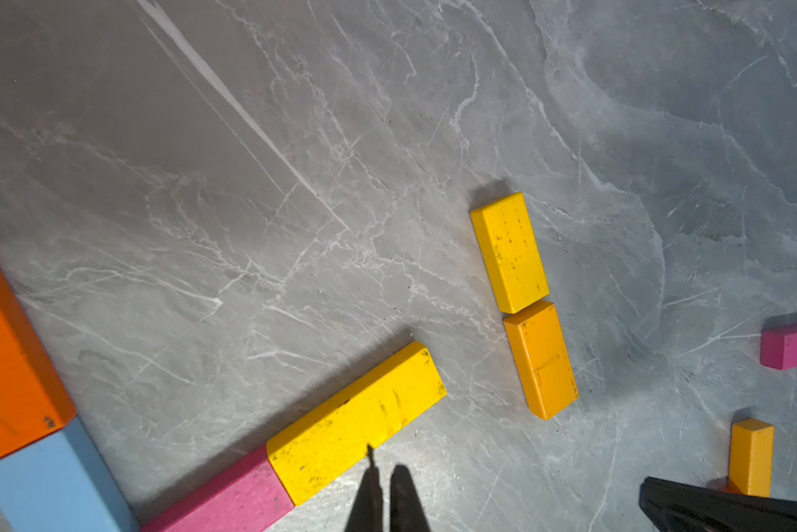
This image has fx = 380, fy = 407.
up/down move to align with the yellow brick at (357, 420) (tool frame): down by 6 cm
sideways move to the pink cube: right by 34 cm
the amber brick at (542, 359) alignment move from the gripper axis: right by 9 cm and down by 6 cm
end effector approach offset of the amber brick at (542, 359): 12 cm
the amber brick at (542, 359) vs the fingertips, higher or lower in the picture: higher
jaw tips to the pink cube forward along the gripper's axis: 19 cm
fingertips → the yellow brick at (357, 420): 10 cm
